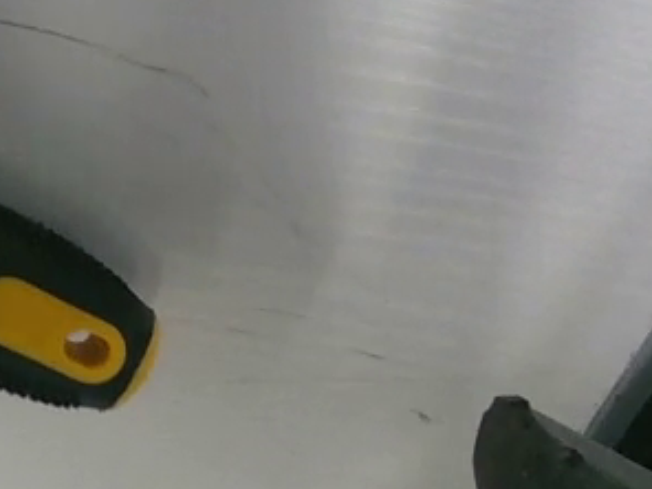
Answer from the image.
Q: Does the gap between the lens and the surface at x=274, y=80 exceed 8.7 inches?
A: no
Q: Does the gap between the lens and the surface at x=117, y=56 exceed 10 inches?
A: no
Q: Does the gap between the lens and the surface at x=547, y=190 exceed 4.3 inches?
A: yes
Q: Does the gap between the lens and the surface at x=421, y=331 exceed 6 inches?
A: yes
Q: Does the gap between the lens and the surface at x=95, y=415 exceed 3 inches?
A: yes
Q: Does the gap between the lens and the surface at x=545, y=164 exceed 16 inches?
A: no
Q: What distance is the surface at x=230, y=139 from the camera at?
A: ~7.0 inches
Q: What distance is there between the surface at x=547, y=190 and the surface at x=95, y=415?
A: ~4.3 inches
